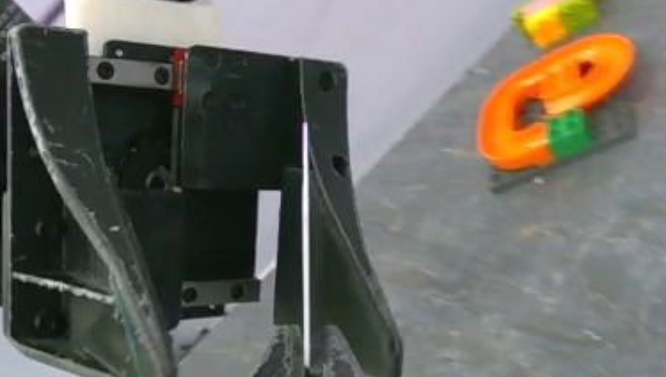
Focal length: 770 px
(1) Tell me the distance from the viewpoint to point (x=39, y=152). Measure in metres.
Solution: 0.220 meters
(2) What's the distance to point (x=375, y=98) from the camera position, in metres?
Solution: 0.928 meters
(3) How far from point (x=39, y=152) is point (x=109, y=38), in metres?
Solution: 0.066 meters
